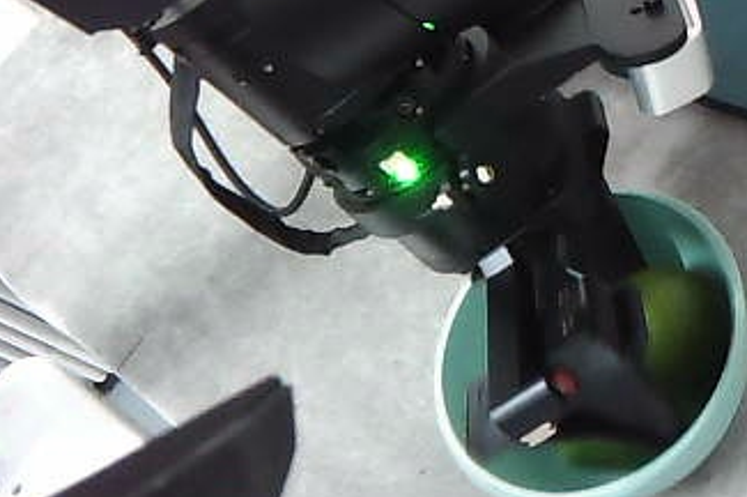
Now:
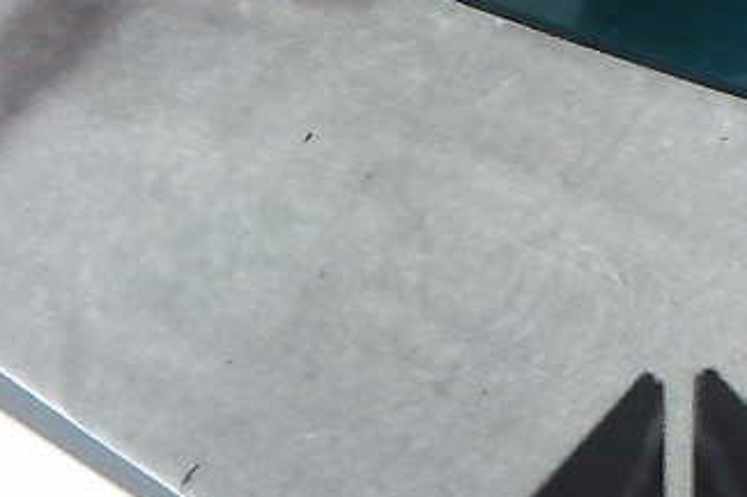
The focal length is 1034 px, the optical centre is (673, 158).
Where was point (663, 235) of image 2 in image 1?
out of view
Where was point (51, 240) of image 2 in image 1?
[267, 339]
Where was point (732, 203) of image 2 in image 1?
out of view
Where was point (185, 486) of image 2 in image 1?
out of view
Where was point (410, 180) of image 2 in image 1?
hidden
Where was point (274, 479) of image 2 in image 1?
out of view
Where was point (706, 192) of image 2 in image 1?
out of view
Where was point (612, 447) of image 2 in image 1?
on the gripper
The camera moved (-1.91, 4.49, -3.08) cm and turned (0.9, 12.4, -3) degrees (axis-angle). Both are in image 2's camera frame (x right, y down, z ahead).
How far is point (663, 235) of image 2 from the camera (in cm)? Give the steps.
Same point in image 1: out of view, so can't triangulate
Depth by eye ≈ 42.3 cm
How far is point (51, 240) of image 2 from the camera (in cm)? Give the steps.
Same point in image 1: (267, 339)
Lens distortion: small
With the camera's turn undone = (267, 339) rotated by (-0.9, -12.4, 3) degrees = (-33, 348)
Parallax in y = 348 − 240 = 108 px
Pixels from centre = 348 − 158 = 190 px
Depth = (focal length × move down − pixels from centre × move ahead) / parallax = (1034 × 4.49 − 190 × (-3.08)) / 108 = (4642.66 − (-585.2)) / 108 = 5227.86 / 108 = 48.4 cm
